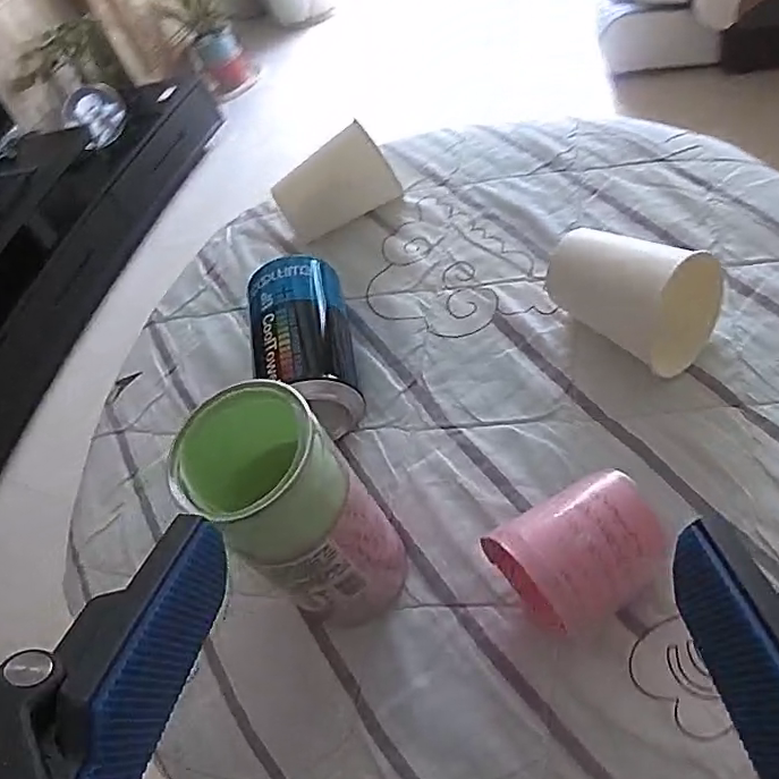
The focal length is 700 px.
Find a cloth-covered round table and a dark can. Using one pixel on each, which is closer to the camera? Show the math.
Cloth-covered round table: at (741, 477), depth ≈ 34.2 cm
Dark can: at (303, 323), depth ≈ 41.3 cm
Comparison: 34.2 < 41.3
Closer to the camera: cloth-covered round table
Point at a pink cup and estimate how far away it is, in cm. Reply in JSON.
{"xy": [577, 562], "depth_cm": 28.6}
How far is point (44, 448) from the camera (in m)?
1.515
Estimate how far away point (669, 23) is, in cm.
165.0
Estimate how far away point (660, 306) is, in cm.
35.1
